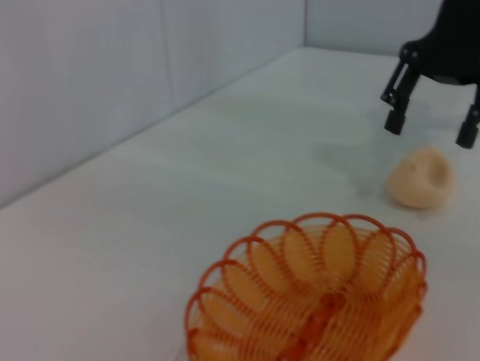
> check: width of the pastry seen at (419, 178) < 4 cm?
no
